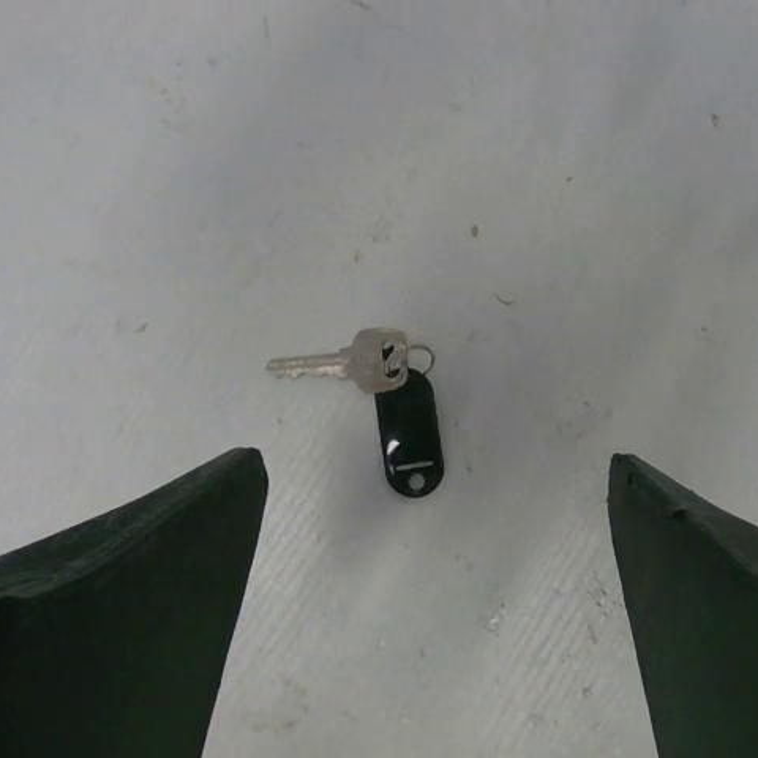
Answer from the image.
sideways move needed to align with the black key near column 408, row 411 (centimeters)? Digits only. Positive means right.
-1.4
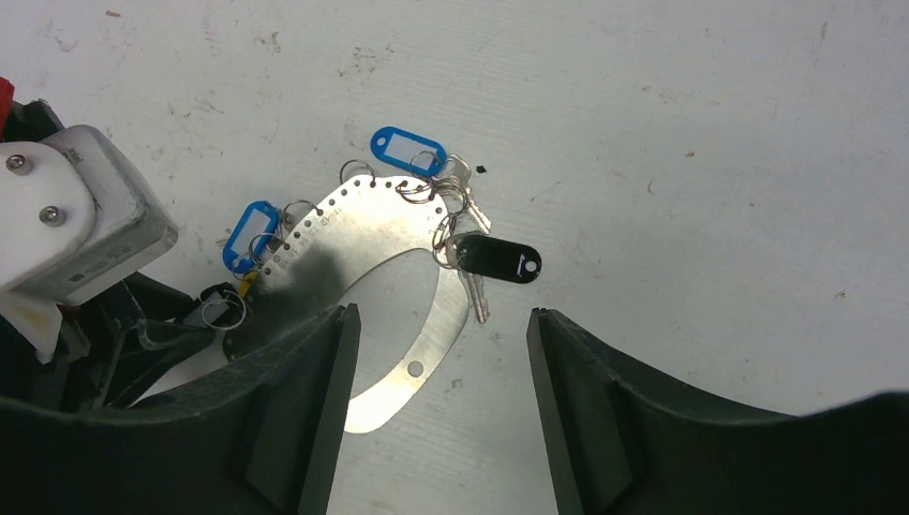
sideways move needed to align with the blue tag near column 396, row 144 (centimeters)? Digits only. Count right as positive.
-3.0
